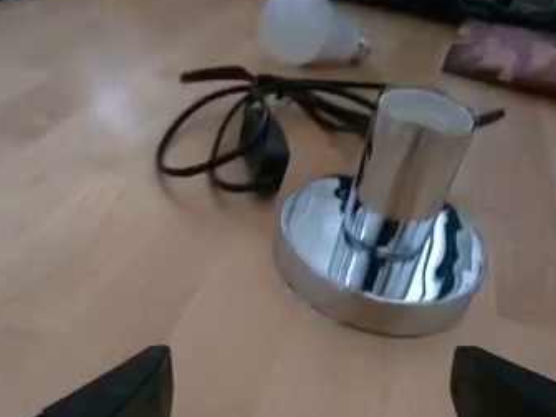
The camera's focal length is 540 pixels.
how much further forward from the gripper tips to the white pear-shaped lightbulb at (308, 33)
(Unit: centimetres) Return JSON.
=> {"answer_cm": 35.8}
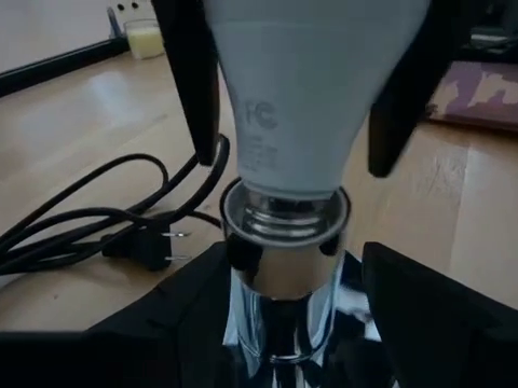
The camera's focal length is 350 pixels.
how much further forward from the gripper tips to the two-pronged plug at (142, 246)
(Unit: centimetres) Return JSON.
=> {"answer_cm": 7.5}
